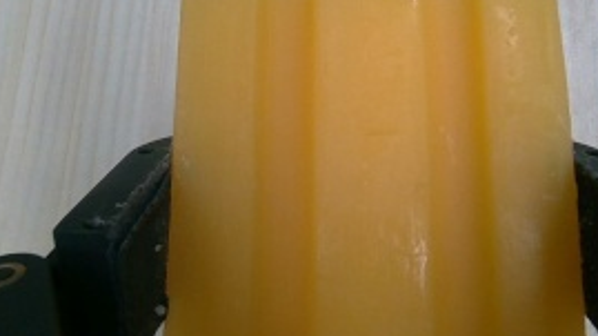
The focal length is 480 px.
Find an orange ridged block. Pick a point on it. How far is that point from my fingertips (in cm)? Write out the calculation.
Where the fingertips would meet: pixel (361, 168), depth ≈ 11.4 cm
Orange ridged block: pixel (376, 265), depth ≈ 7.5 cm
Forward = object depth - fingertip depth = 7.5 - 11.4 = -3.9 cm
Right of the fingertips ≈ -0.1 cm
Down from the fingertips ≈ 1.3 cm
Straight-line distance = sqrt(forward^2 + right^2 + down^2) = sqrt((-3.9)^2 + (-0.1)^2 + 1.3^2) = 4.1 cm
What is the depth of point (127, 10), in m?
0.188
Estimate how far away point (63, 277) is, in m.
0.066
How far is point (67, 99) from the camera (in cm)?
18.2
